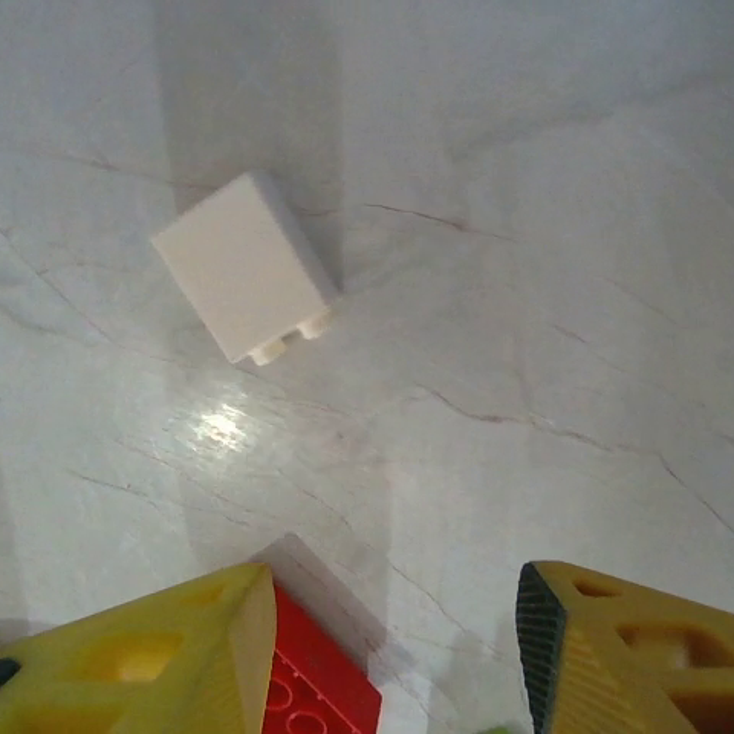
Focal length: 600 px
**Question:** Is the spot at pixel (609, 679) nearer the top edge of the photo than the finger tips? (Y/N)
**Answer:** N.

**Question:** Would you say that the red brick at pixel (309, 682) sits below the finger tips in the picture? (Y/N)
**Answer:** Y.

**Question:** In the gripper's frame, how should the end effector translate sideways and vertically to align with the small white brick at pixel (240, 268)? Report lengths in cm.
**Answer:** You'd move 4 centimeters left and 3 centimeters up.

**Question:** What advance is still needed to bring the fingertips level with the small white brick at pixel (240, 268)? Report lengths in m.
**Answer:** About 0.08 meters, forward only.

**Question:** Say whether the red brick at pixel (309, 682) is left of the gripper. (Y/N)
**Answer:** Y.

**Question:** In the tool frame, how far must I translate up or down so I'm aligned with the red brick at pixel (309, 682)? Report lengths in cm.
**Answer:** Move 9 centimeters down.

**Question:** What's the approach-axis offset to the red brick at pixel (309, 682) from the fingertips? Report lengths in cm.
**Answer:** Something like 5 centimeters.

